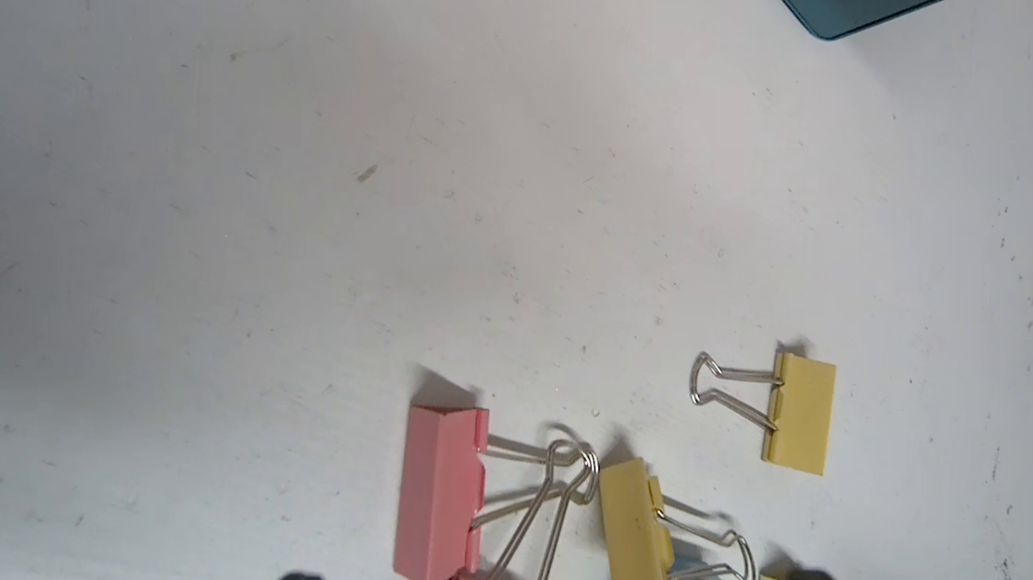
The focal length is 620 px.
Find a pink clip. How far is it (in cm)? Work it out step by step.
Position in the image: (448, 435)
Edges: (400, 495), (482, 501)
Size in the image = sqrt((482 - 400)^2 + (501 - 495)^2) = 82 px
Actual size ≈ 2.8 cm
Distance = focal length * actual size / size in the image = 620 * 2.8 / 82 = 21.2 cm
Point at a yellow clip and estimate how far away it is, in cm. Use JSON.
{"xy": [803, 381], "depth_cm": 30.8}
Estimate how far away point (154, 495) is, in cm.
17.3
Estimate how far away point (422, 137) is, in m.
0.224
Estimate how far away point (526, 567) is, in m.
0.233
